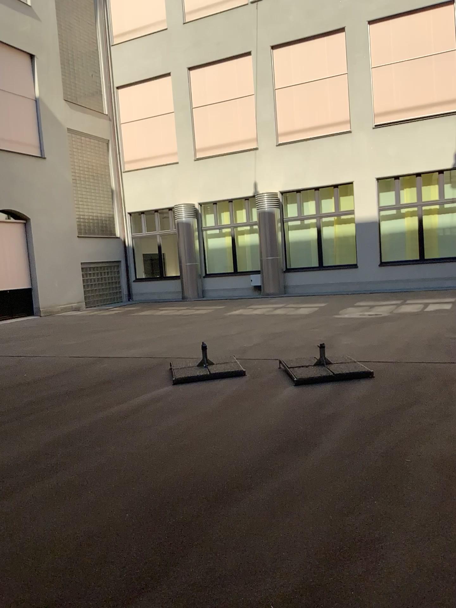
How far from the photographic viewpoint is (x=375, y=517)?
8.93ft

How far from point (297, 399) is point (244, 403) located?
0.50 metres

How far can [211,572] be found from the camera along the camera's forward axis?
7.87 ft

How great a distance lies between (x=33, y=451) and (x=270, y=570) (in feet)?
8.21

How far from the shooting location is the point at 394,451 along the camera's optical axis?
354 cm

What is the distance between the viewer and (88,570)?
2.51 m

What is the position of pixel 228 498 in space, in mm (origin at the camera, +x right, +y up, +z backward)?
(-6, -1197, -3092)

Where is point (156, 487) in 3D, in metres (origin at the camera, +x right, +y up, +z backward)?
(-0.47, -1.21, -3.33)

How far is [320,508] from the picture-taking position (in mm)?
2879

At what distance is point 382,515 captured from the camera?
2742 millimetres

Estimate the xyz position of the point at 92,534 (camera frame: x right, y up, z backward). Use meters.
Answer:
(-0.76, -1.29, -2.82)

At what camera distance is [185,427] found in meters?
4.38

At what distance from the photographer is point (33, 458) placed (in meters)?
3.98

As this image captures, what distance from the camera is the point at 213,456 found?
3750 mm

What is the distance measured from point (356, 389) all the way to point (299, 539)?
253cm
